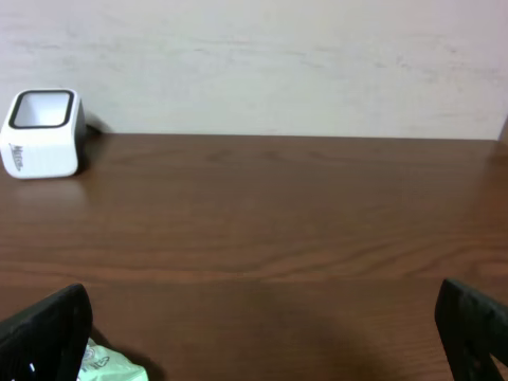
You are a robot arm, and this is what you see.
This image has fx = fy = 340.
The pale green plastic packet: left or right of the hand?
left
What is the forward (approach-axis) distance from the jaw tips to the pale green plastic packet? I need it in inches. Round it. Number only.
3
